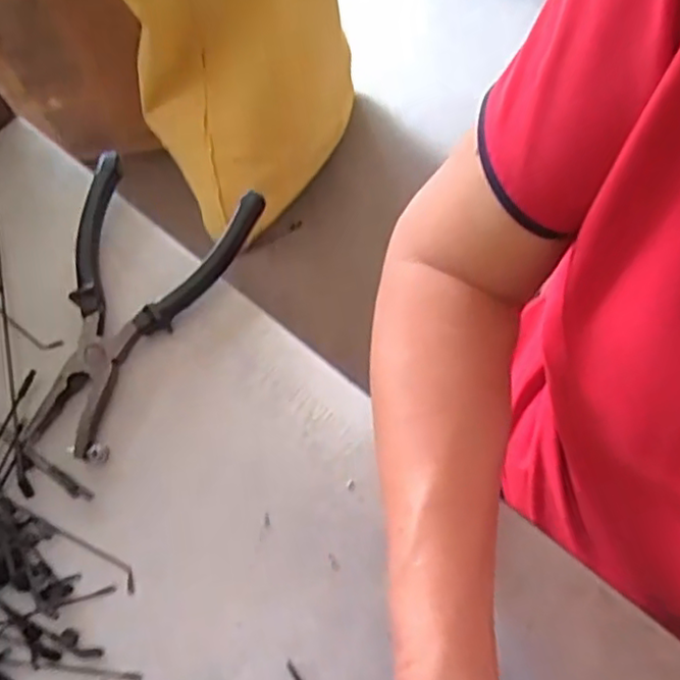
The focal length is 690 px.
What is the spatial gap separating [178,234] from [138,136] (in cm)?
26.8

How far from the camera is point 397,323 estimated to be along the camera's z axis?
0.314 meters

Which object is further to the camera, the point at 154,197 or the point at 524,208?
the point at 154,197

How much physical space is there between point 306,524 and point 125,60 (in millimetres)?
1022

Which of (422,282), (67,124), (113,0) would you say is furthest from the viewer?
(67,124)

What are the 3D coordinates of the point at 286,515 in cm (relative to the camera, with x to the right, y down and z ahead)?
(-2.7, 8.9, 35.0)

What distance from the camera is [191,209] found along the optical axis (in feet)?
4.856

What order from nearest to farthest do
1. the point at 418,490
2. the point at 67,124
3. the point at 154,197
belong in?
the point at 418,490, the point at 67,124, the point at 154,197

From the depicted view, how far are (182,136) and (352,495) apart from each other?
3.289ft

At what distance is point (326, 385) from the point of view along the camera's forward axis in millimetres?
372

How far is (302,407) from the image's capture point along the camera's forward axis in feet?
1.217

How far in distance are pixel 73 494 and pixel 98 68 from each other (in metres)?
0.980

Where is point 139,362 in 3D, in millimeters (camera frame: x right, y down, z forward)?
(-111, 12, 381)

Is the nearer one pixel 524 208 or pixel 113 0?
pixel 524 208

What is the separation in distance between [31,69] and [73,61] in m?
0.067

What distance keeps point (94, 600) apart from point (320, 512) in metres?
0.119

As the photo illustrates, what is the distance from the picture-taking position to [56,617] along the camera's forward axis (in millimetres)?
334

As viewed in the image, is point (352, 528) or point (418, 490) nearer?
point (418, 490)

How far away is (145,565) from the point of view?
34.4 cm

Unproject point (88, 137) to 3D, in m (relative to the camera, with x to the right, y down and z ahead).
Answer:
(-0.464, -0.374, 1.266)

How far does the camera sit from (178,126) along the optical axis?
1196 mm

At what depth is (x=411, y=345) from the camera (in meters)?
0.306

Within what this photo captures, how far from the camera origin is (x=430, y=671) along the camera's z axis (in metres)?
0.234
